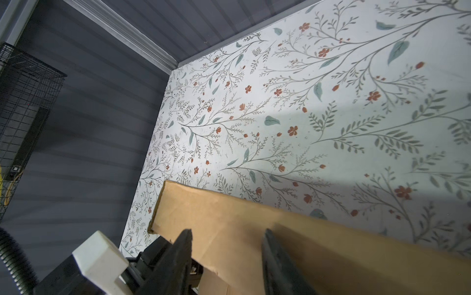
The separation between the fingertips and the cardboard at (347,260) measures 2.3 inches.
